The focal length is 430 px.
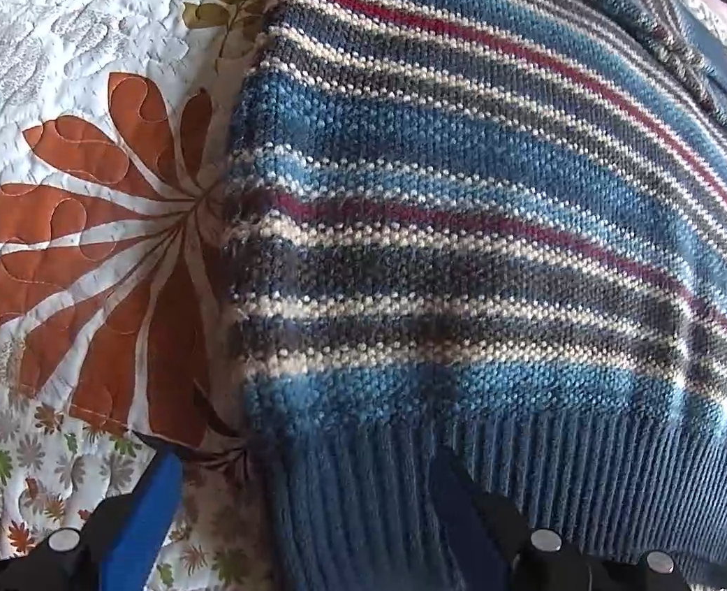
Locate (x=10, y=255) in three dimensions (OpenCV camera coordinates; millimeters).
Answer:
(-157, -24, 146)

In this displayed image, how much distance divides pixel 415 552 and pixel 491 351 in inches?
3.19

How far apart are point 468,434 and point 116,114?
0.671 feet

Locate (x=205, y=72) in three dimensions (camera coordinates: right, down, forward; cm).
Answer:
(-7.0, -10.9, 17.4)

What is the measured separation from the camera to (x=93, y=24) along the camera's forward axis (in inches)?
6.49

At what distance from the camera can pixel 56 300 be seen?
148 mm

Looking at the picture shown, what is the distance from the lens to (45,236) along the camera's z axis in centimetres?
15.0

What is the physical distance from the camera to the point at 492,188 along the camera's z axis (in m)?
0.16

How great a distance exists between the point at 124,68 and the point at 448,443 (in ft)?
0.73

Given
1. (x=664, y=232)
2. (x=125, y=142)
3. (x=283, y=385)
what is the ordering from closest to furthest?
(x=283, y=385) < (x=125, y=142) < (x=664, y=232)

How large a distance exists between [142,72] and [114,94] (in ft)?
0.06

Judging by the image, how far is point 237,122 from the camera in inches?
5.99

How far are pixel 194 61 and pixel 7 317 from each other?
14.8cm

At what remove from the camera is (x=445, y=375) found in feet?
0.50

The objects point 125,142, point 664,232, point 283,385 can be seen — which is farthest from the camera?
point 664,232

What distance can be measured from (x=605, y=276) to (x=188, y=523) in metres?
0.21

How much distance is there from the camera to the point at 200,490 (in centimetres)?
14.7

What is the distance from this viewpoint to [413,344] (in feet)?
0.51

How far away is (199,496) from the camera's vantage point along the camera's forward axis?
0.480ft

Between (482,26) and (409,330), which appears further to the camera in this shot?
(482,26)

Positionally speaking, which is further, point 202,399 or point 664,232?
point 664,232

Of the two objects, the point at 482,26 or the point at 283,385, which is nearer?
the point at 283,385

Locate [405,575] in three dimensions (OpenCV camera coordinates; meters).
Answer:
(0.019, 0.106, 0.139)
